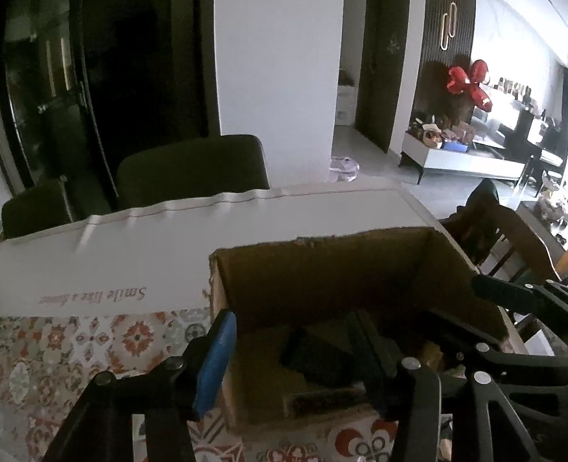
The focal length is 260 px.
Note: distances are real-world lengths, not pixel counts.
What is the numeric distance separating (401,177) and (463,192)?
68.6cm

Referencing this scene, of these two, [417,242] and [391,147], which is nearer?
[417,242]

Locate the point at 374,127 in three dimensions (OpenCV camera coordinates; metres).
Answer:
(1.083, -1.271, 2.779)

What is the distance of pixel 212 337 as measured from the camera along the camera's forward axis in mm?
94

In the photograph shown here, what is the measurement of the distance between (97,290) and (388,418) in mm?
461

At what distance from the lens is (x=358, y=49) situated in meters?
2.638

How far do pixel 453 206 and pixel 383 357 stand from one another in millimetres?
2279

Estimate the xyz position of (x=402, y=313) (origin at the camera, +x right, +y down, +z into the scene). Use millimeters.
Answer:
(157, 108, 301)

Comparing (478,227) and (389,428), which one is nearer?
(389,428)

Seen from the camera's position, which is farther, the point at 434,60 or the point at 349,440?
the point at 434,60

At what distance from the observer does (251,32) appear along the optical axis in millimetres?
880

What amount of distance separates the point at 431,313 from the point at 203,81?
1.247m

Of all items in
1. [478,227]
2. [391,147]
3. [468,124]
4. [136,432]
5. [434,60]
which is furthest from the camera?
[391,147]

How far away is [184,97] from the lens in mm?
1147

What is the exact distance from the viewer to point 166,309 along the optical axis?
0.331 meters

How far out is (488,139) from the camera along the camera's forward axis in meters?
2.159

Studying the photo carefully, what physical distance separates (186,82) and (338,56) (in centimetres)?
77.2

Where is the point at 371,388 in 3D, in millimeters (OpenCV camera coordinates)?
(31, 56, 75)

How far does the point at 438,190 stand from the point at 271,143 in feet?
5.398

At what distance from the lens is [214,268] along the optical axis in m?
0.200

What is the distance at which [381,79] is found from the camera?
2396 millimetres

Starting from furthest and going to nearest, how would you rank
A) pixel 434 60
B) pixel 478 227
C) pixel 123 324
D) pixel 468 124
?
pixel 468 124 → pixel 434 60 → pixel 478 227 → pixel 123 324

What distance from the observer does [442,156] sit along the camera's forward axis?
1.892m
